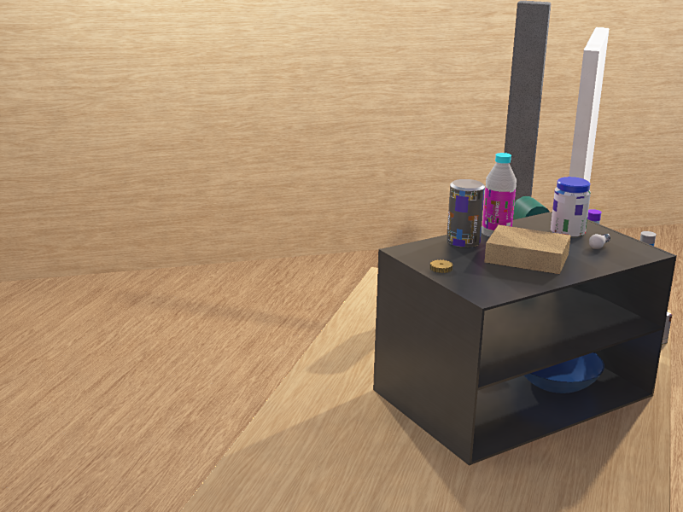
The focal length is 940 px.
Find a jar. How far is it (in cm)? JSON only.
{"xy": [570, 206], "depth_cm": 185.1}
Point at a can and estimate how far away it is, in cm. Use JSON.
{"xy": [465, 213], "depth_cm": 178.7}
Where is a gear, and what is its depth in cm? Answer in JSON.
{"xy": [441, 266], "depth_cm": 170.5}
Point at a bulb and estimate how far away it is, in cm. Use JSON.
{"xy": [598, 241], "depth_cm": 181.1}
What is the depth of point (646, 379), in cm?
192.1
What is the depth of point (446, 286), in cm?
164.8
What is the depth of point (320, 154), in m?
4.278
